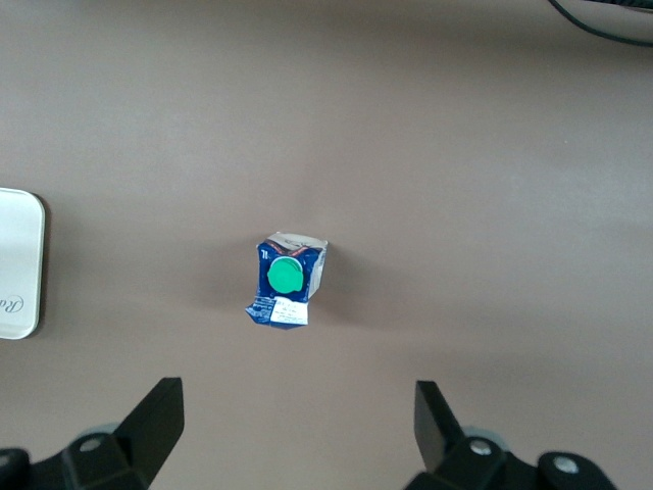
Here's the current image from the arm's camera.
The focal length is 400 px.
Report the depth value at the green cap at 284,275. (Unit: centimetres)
36.7 centimetres
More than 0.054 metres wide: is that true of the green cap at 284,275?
no
